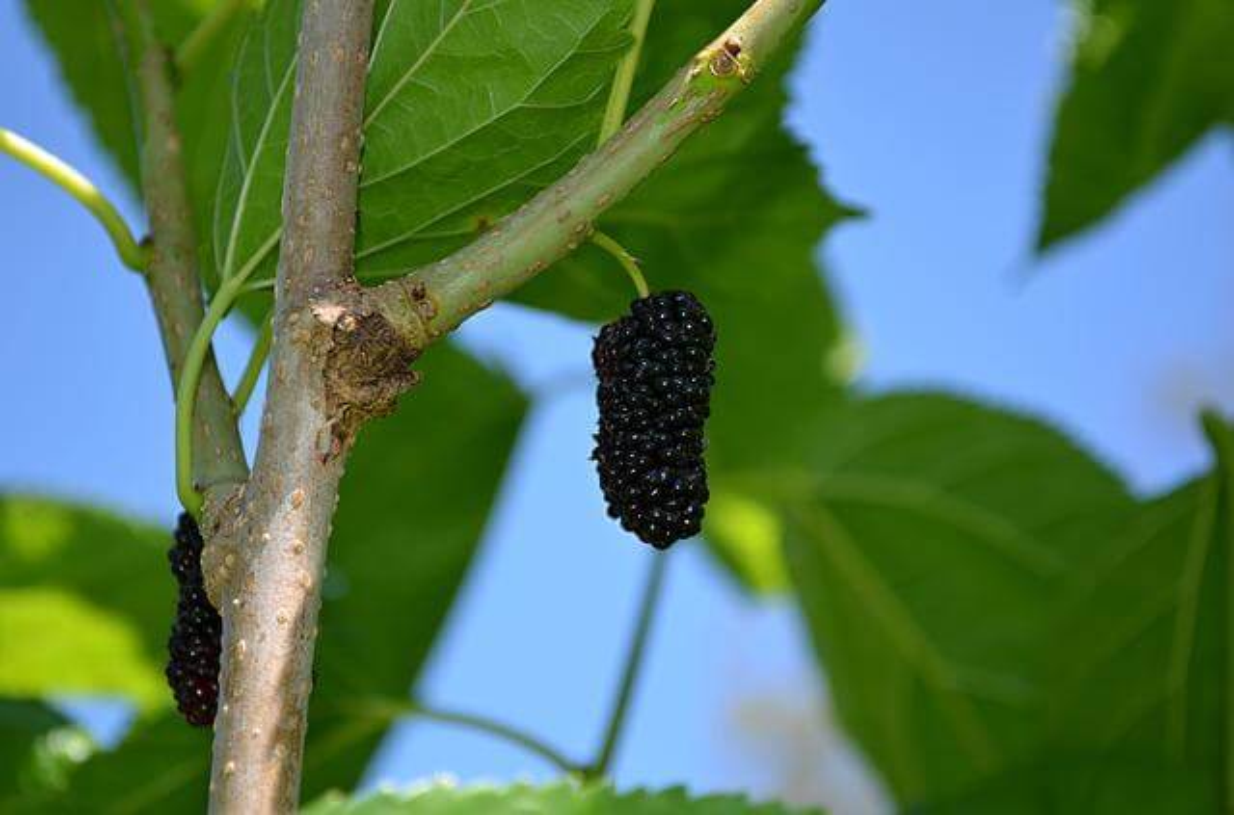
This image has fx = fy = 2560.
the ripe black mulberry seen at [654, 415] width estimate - 1.1 cm
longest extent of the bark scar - 1.5 cm
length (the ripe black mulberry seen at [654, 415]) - 2.5 cm
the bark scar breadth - 0.9 cm
